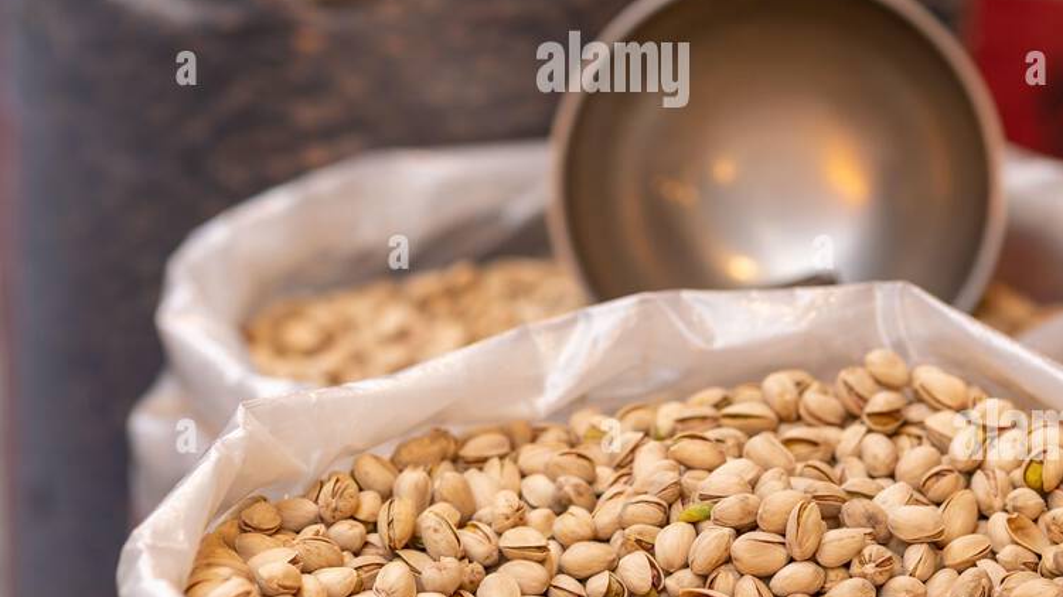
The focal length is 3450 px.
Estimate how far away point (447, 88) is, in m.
1.418
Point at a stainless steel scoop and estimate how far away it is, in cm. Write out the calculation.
Position in the image: (782, 142)
Opposite edges: (554, 146), (1002, 139)
Size in pixels = √((1002 - 554)² + (146 - 139)²) = 448 px
Actual size ≈ 17.0 cm
Distance = focal length · actual size / size in pixels = 3450 · 17.0 / 448 = 130.9 cm
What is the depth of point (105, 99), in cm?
142.5
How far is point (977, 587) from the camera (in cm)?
106.7
